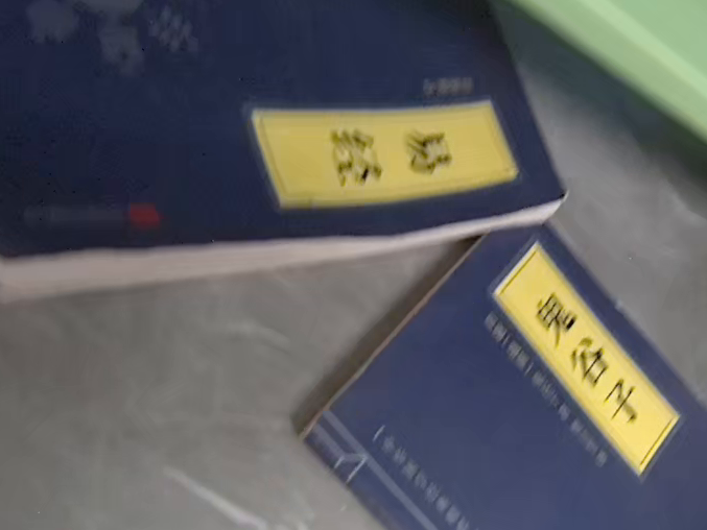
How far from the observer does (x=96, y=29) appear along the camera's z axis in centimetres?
22.9

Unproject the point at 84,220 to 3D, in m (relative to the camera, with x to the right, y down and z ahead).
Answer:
(-0.065, -0.008, 0.201)

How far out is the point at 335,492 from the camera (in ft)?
0.730

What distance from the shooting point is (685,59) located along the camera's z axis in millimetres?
152

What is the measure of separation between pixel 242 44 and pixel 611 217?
0.548 feet

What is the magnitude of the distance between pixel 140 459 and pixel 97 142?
0.265ft

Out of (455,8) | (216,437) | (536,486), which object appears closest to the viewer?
(216,437)

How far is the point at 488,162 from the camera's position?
267 millimetres

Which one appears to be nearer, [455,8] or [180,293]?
[180,293]

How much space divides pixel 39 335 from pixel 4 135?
4.7 centimetres

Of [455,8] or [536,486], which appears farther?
[455,8]

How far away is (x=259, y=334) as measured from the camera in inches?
9.09

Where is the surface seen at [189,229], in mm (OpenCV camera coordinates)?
(-43, -8, 213)

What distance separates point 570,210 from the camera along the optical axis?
0.303m

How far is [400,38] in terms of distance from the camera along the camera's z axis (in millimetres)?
277

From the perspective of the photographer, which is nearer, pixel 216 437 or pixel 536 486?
pixel 216 437

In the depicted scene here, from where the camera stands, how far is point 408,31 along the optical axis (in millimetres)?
279

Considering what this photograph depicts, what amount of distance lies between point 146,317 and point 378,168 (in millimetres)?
89

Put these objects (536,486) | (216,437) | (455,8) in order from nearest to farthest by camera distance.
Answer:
(216,437) → (536,486) → (455,8)

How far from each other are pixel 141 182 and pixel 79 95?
26 mm

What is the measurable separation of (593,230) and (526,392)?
0.090m

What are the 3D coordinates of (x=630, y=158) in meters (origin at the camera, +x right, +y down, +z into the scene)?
(0.133, -0.048, 0.328)

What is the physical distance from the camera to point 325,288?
0.803 feet
